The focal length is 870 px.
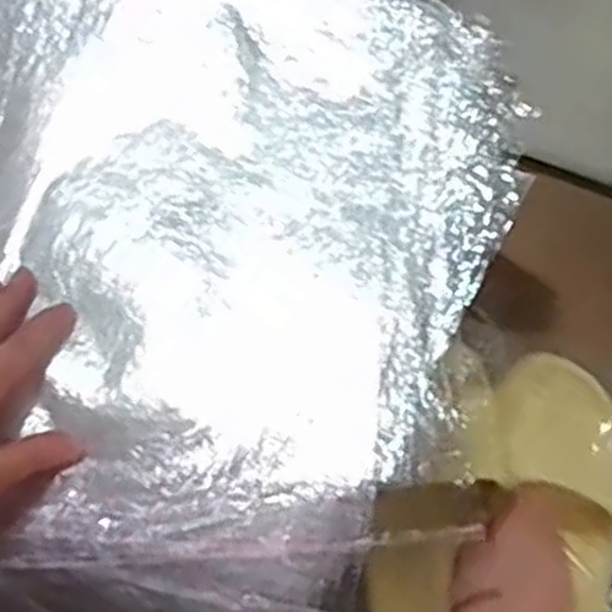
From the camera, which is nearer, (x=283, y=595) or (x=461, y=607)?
(x=283, y=595)

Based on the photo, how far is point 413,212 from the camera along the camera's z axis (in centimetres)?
57.5

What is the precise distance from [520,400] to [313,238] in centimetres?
22.7

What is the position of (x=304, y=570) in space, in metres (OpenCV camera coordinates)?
(0.000, 0.147, 0.499)

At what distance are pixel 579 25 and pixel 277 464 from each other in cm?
74.0

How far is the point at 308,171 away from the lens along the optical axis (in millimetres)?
594

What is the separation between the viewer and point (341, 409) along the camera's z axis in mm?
514

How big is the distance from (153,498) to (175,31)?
1.103 ft

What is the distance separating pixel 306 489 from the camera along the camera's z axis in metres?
0.503

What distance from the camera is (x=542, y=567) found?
601 millimetres

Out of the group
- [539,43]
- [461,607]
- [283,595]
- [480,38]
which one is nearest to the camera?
[283,595]

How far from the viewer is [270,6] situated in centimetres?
64.2

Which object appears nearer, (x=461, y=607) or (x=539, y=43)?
(x=461, y=607)

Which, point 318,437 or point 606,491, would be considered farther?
point 606,491

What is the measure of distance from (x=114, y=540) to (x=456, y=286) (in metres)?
0.253

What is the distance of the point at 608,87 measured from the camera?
0.977m

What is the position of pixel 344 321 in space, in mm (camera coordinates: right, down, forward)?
(24, 9, 539)

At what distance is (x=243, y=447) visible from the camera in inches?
20.26

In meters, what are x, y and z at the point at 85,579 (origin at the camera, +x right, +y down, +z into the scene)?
(-0.122, 0.151, 0.505)

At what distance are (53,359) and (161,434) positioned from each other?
0.083 metres

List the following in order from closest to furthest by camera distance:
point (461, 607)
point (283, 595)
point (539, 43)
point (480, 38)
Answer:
1. point (283, 595)
2. point (461, 607)
3. point (480, 38)
4. point (539, 43)

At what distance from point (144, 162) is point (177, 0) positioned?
136 mm

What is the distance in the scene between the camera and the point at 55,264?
0.575 metres
